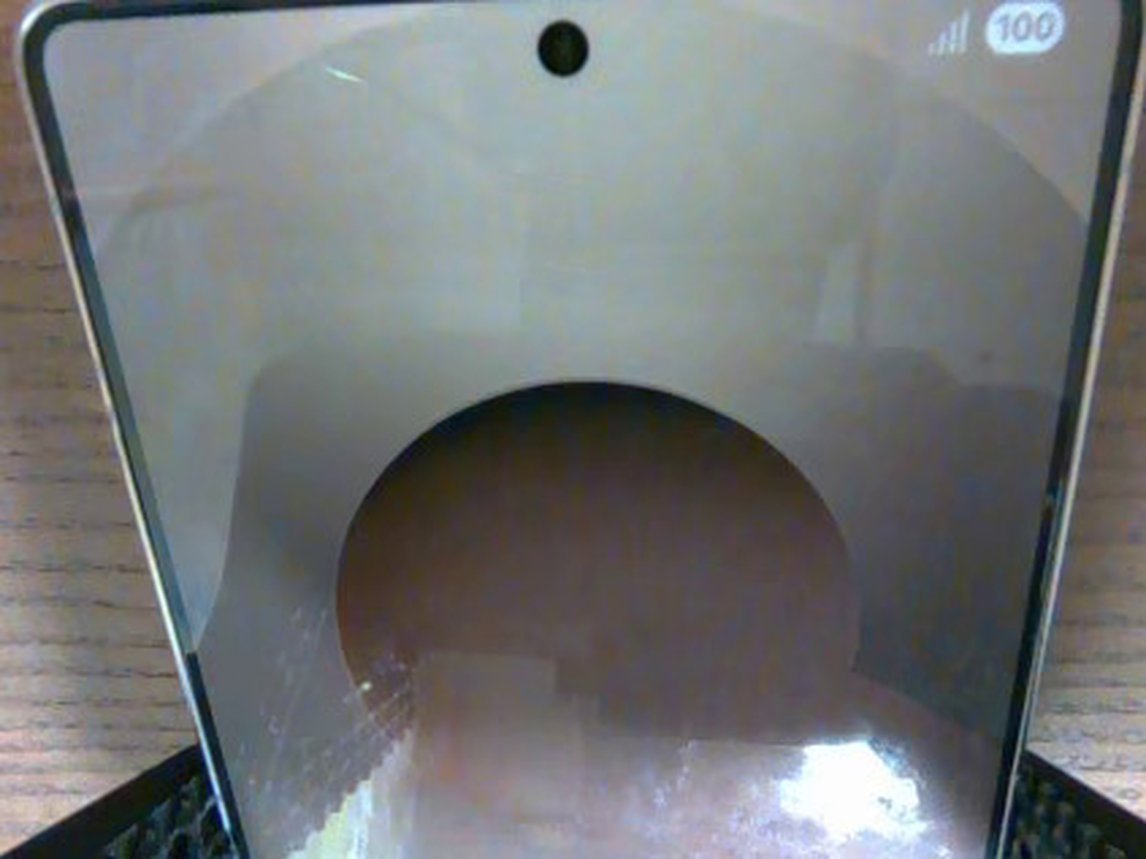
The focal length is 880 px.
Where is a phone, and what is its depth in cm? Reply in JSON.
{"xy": [591, 288], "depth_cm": 7.2}
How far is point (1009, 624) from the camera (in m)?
0.083
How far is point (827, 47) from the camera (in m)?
0.064
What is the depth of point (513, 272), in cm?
7.1
